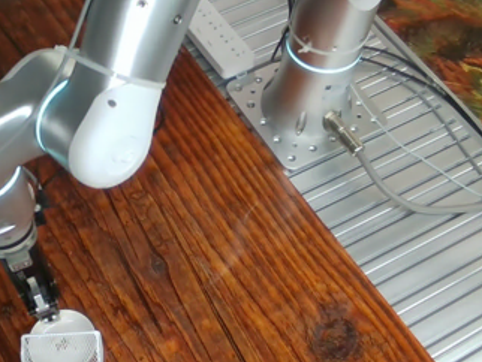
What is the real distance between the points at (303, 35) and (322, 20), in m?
0.051
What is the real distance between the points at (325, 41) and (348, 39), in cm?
3.3
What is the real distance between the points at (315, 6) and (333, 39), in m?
0.060
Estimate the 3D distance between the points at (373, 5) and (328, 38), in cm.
7.8
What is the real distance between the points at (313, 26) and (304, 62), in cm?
7.5
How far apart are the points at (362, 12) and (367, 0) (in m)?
0.024
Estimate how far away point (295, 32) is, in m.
1.089
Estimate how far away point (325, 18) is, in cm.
102.3
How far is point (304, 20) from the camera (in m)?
1.053
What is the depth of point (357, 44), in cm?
107.1
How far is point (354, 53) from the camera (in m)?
1.088
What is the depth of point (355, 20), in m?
1.017
